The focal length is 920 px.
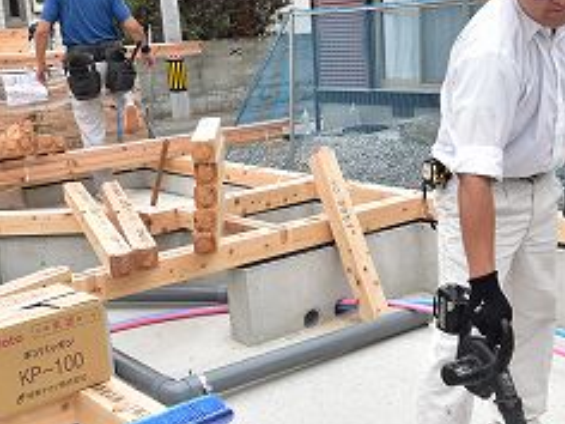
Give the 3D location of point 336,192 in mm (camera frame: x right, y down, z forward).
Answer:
(259, -88, 4378)

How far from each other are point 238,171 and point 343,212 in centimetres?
185

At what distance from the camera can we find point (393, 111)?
307 inches

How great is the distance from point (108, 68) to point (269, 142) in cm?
221

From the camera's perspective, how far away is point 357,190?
519 centimetres

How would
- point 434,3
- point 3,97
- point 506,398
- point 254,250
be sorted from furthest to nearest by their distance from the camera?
1. point 3,97
2. point 434,3
3. point 254,250
4. point 506,398

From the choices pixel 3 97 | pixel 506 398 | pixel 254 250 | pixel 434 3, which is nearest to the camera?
pixel 506 398

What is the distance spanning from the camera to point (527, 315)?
276cm

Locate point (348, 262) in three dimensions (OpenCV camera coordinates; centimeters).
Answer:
(31, 24, 433)

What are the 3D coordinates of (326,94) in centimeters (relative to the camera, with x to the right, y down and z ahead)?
(39, -102, 810)

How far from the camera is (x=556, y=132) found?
2.45 metres

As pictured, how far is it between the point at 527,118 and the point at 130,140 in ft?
17.9

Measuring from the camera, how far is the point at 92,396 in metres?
2.45

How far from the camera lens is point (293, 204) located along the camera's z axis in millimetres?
5221

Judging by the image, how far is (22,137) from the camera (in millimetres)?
6297

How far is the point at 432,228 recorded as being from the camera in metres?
4.72

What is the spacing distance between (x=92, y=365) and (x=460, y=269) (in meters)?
1.05

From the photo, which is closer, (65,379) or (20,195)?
(65,379)

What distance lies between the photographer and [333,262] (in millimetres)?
4531

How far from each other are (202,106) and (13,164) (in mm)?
8088

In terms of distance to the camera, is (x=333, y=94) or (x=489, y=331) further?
(x=333, y=94)

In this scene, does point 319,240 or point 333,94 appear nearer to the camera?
point 319,240

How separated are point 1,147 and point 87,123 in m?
0.73
